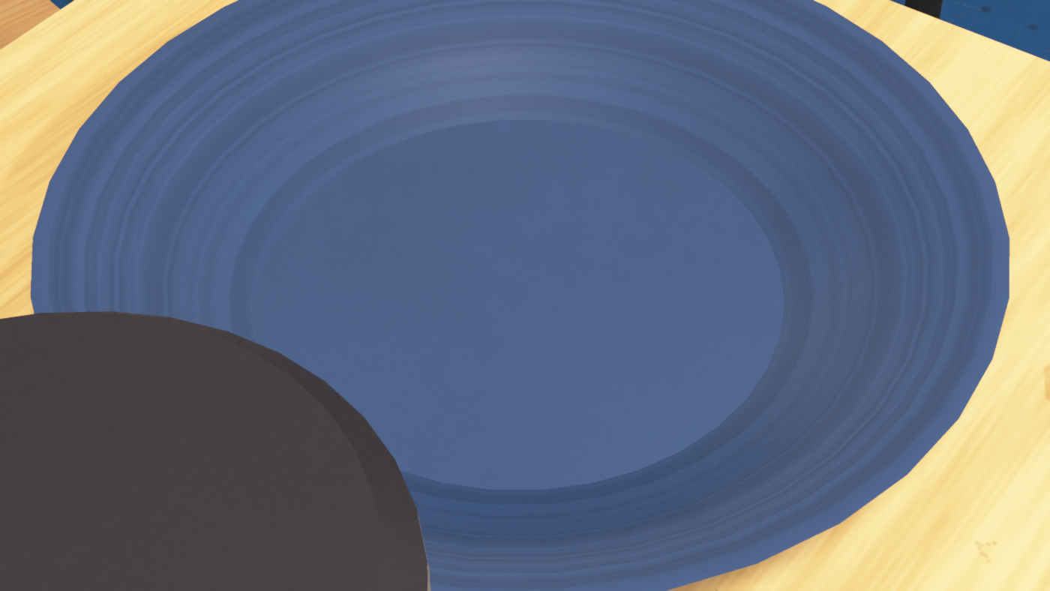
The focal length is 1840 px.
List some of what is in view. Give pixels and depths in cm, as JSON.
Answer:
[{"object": "plate", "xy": [562, 259], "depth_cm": 34.6}]

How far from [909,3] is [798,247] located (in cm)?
112.5

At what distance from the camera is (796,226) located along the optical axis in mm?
348

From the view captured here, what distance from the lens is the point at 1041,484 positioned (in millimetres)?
311

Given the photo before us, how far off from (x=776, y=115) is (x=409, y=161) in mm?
73

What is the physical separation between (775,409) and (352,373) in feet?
0.244

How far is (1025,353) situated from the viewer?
0.333 meters

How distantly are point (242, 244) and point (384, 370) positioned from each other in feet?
0.136

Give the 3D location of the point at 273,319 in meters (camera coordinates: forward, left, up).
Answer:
(0.336, 0.046, -0.004)

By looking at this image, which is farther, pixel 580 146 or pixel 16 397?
pixel 580 146

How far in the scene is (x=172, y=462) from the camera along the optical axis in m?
0.174

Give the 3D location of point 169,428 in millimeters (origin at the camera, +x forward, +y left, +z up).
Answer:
(177, 34, -13)

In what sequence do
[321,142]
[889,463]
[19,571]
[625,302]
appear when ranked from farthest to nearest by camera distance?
[321,142] > [625,302] > [889,463] > [19,571]

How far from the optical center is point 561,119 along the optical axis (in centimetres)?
37.5

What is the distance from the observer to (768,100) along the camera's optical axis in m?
0.365

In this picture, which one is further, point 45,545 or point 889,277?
point 889,277

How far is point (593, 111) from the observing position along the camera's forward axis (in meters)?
0.375

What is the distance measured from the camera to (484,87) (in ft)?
1.238
